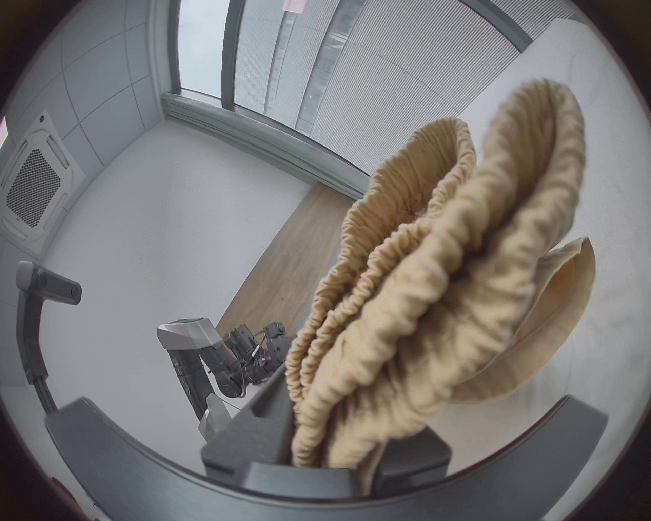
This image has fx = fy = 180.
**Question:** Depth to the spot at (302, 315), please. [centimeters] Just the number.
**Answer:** 102.3

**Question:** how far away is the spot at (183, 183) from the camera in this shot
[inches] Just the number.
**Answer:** 42.6

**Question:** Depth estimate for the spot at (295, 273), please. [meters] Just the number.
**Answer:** 1.110

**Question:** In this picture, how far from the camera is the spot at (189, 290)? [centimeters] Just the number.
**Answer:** 91.1

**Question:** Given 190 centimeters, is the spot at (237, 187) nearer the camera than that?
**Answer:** yes

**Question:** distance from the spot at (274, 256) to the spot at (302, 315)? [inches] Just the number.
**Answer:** 16.3

